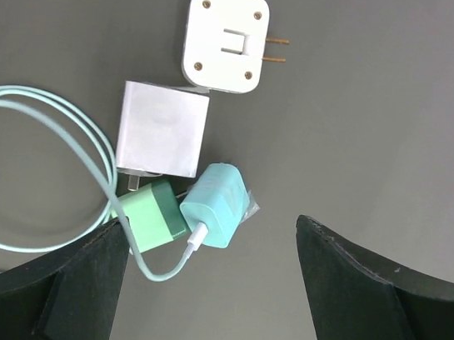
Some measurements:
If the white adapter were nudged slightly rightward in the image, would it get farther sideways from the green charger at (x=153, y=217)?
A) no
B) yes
B)
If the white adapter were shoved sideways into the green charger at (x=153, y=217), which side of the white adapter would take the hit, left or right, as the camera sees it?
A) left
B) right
A)
